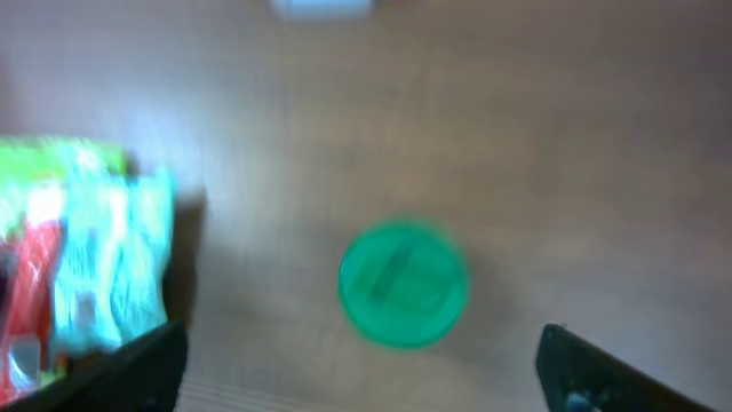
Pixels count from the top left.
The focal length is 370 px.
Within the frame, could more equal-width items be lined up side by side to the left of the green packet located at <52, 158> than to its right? No
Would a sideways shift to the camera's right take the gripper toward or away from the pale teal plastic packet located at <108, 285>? Away from
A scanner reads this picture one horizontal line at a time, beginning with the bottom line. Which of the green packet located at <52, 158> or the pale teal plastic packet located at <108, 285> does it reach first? The pale teal plastic packet
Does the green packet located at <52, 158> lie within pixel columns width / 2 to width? No
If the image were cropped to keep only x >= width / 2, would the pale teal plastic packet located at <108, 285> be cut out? Yes
